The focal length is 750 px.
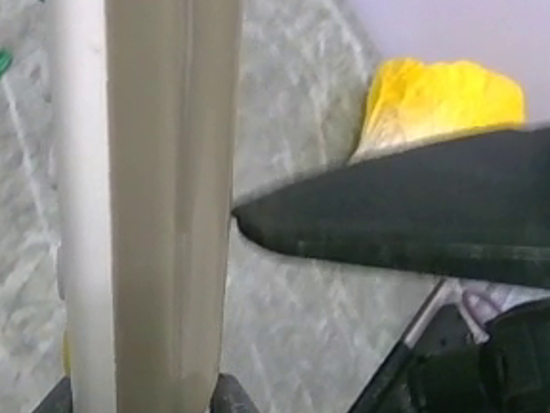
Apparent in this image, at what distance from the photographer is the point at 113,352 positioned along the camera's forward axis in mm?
93

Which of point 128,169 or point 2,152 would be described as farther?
point 2,152

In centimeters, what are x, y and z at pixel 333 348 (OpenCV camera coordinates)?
(4.2, 10.4, 54.6)

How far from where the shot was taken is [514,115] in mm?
669

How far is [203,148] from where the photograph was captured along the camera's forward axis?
0.295 feet

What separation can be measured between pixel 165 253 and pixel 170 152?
0.01 metres

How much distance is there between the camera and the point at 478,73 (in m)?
0.66

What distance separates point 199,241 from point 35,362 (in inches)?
12.14

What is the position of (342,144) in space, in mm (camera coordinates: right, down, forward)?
(56, -51, 658)

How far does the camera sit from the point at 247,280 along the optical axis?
0.51m

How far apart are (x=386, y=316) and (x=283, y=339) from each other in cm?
12.9

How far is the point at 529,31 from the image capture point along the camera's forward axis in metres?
0.74

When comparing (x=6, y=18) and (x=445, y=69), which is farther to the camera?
(x=445, y=69)

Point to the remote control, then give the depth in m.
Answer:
(136,218), 0.085 m

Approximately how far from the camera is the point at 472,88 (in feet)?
2.11

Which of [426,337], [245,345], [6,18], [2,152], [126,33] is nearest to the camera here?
[126,33]

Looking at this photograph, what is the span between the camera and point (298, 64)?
0.66m

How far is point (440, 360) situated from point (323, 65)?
0.28 metres
